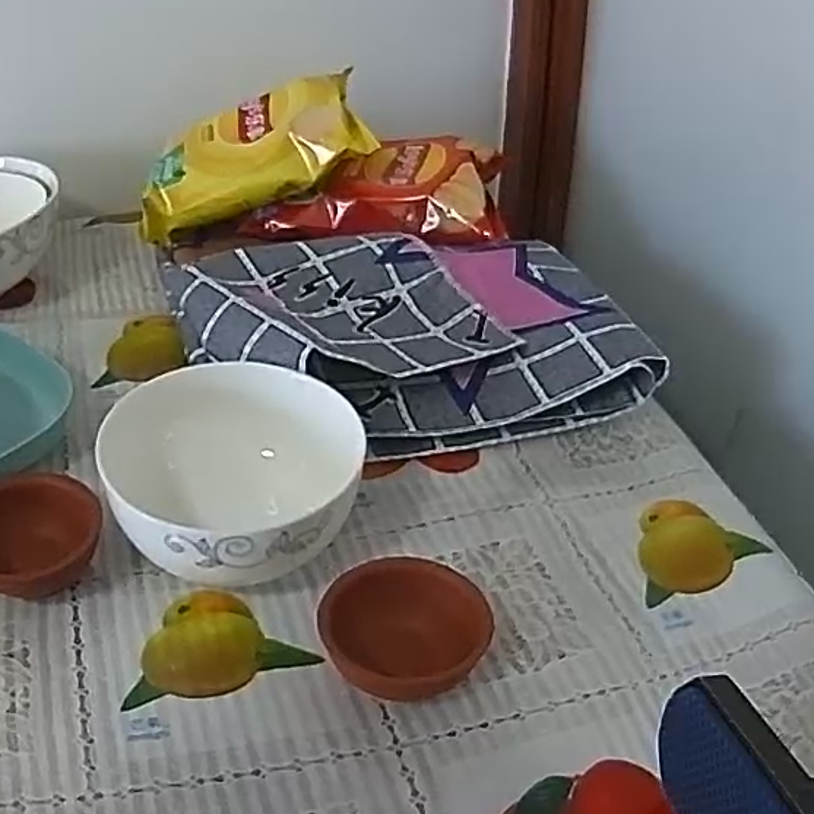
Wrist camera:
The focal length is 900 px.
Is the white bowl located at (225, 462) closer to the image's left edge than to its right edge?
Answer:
yes
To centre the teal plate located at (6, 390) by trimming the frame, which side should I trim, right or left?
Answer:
right
